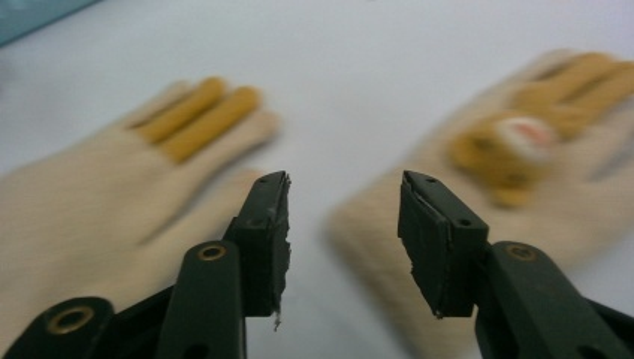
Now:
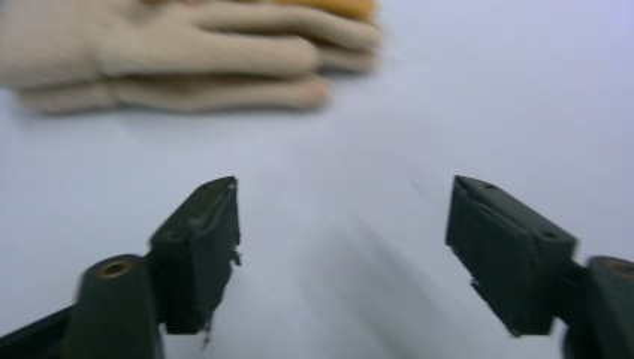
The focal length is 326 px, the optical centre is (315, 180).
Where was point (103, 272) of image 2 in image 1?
on the gripper
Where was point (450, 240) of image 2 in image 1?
on the gripper
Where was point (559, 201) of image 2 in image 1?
hidden
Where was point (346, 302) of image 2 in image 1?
out of view
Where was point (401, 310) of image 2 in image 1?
out of view
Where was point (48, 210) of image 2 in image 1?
out of view
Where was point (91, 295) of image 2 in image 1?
on the gripper
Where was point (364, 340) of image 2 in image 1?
out of view
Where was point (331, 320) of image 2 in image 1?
out of view
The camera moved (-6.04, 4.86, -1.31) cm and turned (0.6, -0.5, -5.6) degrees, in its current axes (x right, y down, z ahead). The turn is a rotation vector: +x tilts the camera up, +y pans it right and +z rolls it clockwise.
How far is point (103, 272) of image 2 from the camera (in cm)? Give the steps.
In image 1: it moves with the camera, so can't triangulate
Estimated depth ≈ 6.4 cm
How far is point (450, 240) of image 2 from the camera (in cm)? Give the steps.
In image 1: it moves with the camera, so can't triangulate
Estimated depth ≈ 9.6 cm
